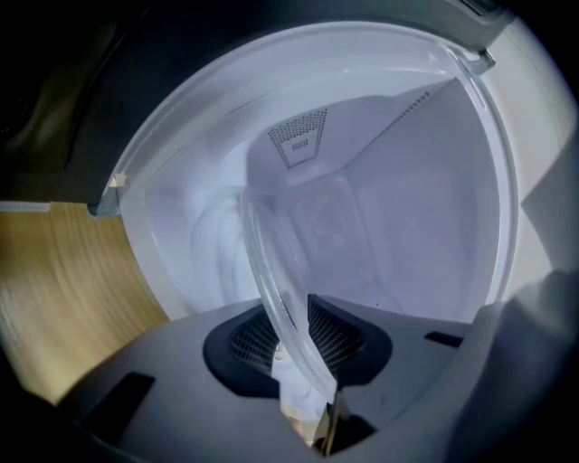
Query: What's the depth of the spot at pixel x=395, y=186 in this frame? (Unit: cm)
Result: 16.1 cm.
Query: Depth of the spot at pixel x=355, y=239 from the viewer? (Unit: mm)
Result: 303 mm.
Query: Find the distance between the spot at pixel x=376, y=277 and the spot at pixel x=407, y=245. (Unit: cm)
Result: 14.6 cm.
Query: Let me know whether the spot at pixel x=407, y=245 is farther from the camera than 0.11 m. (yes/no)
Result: Yes.
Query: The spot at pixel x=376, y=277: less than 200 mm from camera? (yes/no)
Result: No.
